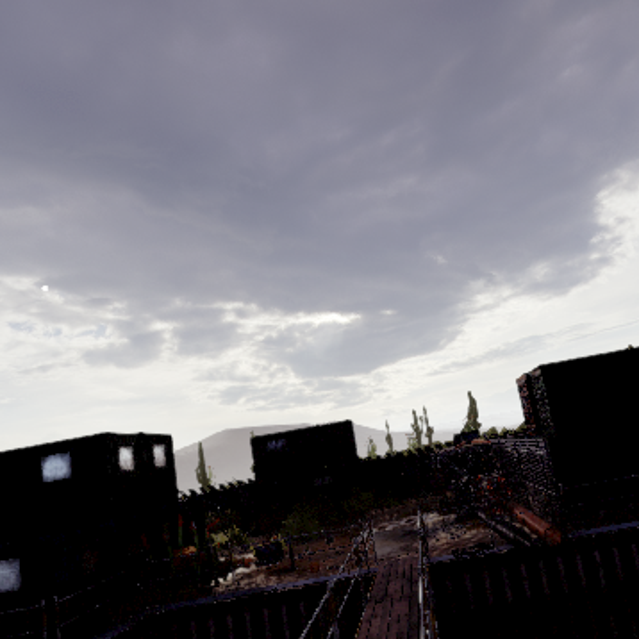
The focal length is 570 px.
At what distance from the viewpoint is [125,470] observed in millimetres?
19082

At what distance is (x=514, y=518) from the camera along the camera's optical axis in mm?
19336

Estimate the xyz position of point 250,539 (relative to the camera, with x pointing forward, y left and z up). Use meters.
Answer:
(28.27, 3.21, -11.09)

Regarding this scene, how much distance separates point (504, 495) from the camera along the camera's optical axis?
21.0 m

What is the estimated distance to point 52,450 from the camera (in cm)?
1839

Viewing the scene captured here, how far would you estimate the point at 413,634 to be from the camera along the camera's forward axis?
9722 mm

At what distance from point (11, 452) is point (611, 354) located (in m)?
20.4

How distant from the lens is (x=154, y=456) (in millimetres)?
21232

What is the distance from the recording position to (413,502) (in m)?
30.6

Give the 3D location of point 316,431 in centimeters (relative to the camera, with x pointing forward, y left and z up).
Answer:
(3425, -3, -698)

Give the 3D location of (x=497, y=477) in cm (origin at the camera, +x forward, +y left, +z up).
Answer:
(2152, -705, -638)

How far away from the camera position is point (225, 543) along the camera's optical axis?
2650 cm

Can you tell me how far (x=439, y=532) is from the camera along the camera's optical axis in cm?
1941
